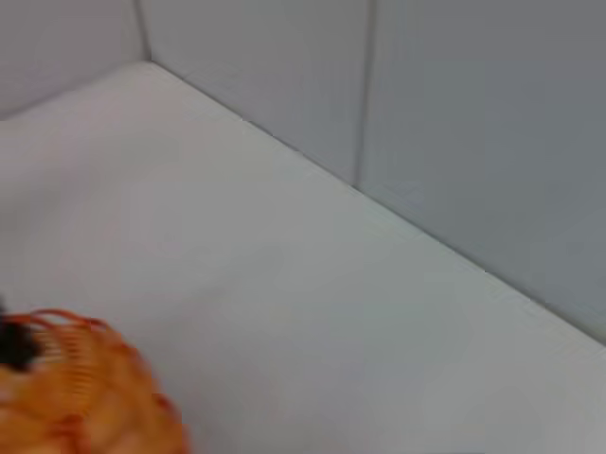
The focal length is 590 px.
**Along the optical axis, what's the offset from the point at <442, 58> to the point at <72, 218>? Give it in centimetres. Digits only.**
12.4

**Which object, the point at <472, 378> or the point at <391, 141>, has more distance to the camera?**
point at <391, 141>

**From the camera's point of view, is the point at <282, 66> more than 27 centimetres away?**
yes

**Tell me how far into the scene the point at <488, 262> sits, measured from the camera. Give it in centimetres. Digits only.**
56.2

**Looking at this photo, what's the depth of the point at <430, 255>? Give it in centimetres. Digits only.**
57.2

